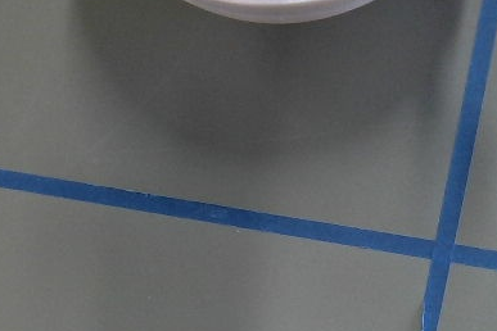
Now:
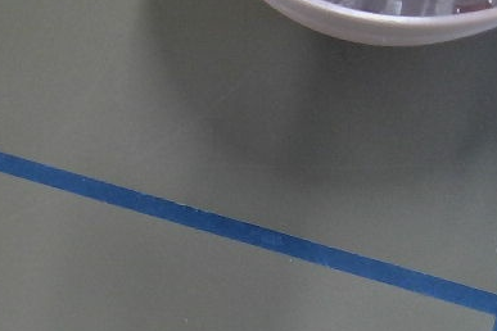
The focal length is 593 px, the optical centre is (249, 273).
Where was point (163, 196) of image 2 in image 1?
[114, 186]
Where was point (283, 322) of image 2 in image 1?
[238, 288]
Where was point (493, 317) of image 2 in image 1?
[428, 261]
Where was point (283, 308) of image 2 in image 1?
[236, 276]
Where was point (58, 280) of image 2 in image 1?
[28, 274]
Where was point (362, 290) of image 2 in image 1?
[307, 250]
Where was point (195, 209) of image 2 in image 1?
[145, 194]
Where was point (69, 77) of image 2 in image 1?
[14, 85]
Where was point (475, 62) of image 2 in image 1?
[385, 27]
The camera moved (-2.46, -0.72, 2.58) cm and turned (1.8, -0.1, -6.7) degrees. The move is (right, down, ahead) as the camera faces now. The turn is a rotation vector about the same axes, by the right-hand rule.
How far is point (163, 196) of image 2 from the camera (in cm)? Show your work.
In image 1: (114, 186)
Lens distortion: small
With the camera's turn undone = (114, 186) rotated by (-1.8, 0.1, 6.7) degrees = (126, 190)
Parallax in x = 126 - 163 = -37 px
Pixels from centre = 126 - 249 = -123 px
Depth = (focal length × move right - pixels from centre × move ahead) / parallax = (593 × (-2.46) - (-123) × 2.58) / (-37) = (-1458.78 - (-317.34)) / (-37) = -1141.44 / (-37) = 30.8 cm
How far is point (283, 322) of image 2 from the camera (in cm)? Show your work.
In image 1: (238, 288)
Lens distortion: small
With the camera's turn undone = (238, 288) rotated by (-1.8, 0.1, 6.7) degrees = (236, 305)
Parallax in x = 236 - 283 = -47 px
Pixels from centre = 236 - 249 = -13 px
Depth = (focal length × move right - pixels from centre × move ahead) / parallax = (593 × (-2.46) - (-13) × 2.58) / (-47) = (-1458.78 - (-33.54)) / (-47) = -1425.24 / (-47) = 30.3 cm
